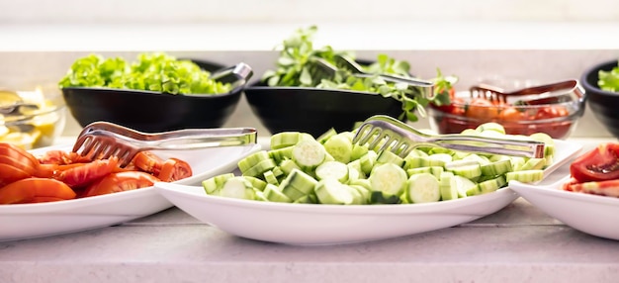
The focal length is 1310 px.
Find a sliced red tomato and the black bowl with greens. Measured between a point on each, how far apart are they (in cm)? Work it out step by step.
Sliced red tomato: pixel (120, 183), depth ≈ 135.7 cm
Black bowl with greens: pixel (155, 102), depth ≈ 167.1 cm
Difference across the image ≈ 9.3 cm
Depth difference = 167.1 - 135.7 = 31.4 cm
Distance = √(difference across the image² + depth difference²) = √(9.3² + 31.4²) = 32.7 cm
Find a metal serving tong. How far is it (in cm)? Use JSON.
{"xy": [416, 139], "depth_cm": 138.6}
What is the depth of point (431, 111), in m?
1.72
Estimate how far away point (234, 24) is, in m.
2.15
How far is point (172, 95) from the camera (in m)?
1.67
